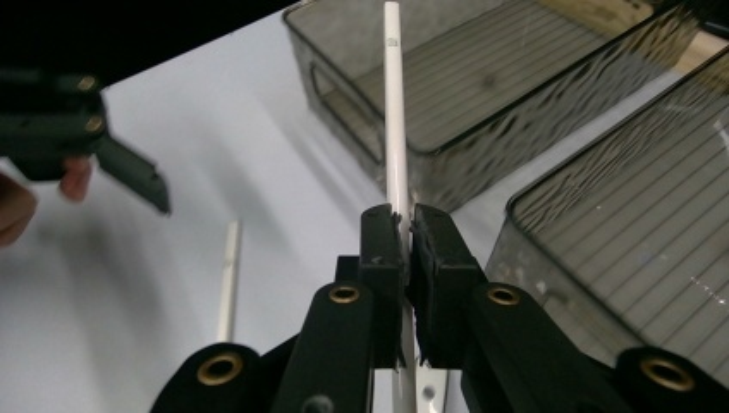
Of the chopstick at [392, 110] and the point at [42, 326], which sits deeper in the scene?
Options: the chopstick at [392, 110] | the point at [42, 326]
the point at [42, 326]
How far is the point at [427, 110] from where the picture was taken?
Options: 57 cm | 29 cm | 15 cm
29 cm
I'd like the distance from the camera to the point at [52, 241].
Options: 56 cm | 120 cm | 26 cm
26 cm
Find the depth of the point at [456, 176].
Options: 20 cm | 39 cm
20 cm
